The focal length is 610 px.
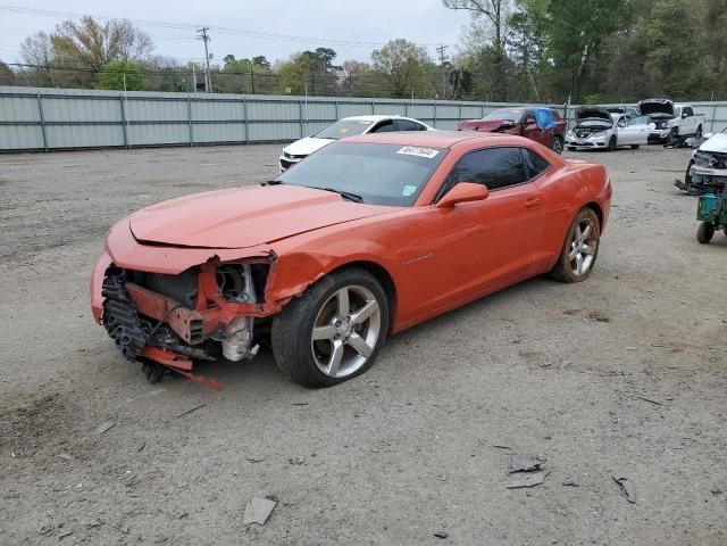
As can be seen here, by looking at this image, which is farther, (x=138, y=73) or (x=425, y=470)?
(x=138, y=73)

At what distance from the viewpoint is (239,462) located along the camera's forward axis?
121 inches

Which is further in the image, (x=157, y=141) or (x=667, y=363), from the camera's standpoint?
(x=157, y=141)

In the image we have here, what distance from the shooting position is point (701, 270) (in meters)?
6.75

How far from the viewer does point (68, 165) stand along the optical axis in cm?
1808

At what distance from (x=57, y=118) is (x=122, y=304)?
22.2 meters

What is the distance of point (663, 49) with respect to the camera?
169 ft

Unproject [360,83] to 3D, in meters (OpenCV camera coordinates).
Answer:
(-0.25, -16.49, 53.34)

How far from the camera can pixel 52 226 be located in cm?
887

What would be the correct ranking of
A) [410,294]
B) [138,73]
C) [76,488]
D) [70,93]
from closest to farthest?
1. [76,488]
2. [410,294]
3. [70,93]
4. [138,73]

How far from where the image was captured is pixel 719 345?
15.1 ft

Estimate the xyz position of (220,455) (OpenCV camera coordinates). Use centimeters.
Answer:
(-73, 93, 313)

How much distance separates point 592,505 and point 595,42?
205 feet

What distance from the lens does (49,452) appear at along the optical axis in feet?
10.3

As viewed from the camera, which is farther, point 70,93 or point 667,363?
point 70,93

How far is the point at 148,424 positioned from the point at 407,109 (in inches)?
1184

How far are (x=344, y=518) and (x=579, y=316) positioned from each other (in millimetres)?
3264

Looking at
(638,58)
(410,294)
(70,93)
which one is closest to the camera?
(410,294)

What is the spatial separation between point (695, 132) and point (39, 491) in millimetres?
31810

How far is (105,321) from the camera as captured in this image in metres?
3.80

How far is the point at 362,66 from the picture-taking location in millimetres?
75812

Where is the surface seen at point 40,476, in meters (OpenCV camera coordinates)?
(-1.56, 0.98, 2.95)

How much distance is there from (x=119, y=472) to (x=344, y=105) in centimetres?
2922
